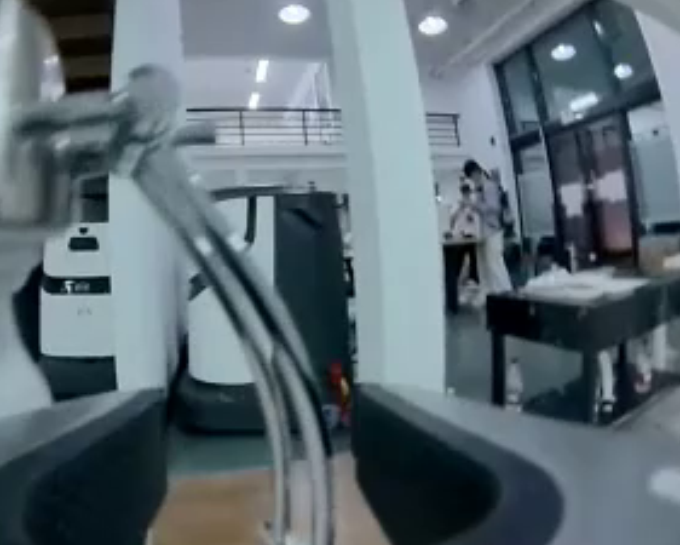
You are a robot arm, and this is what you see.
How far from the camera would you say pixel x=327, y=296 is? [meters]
1.566 m
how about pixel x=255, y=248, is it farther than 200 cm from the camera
no
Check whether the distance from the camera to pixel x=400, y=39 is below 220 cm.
yes
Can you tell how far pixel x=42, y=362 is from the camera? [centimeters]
148.5 cm
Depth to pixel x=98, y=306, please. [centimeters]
155.9 cm
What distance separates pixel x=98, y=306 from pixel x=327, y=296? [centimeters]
113.3 cm
